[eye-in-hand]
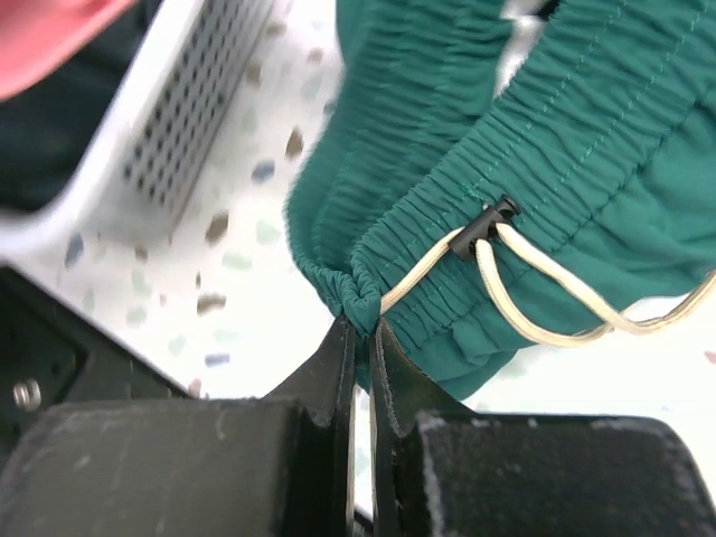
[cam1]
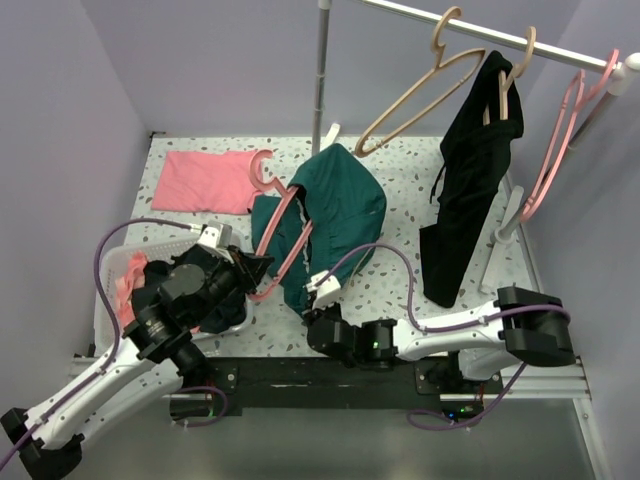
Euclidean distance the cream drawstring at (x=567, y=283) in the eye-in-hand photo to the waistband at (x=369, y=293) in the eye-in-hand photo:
6.3cm
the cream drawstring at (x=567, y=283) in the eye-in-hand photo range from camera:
13.9cm
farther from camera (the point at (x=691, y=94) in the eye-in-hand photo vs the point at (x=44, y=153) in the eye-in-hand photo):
The point at (x=44, y=153) in the eye-in-hand photo
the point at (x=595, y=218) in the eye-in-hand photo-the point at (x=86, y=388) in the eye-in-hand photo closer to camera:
The point at (x=595, y=218) in the eye-in-hand photo
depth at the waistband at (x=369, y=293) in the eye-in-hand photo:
13.9cm
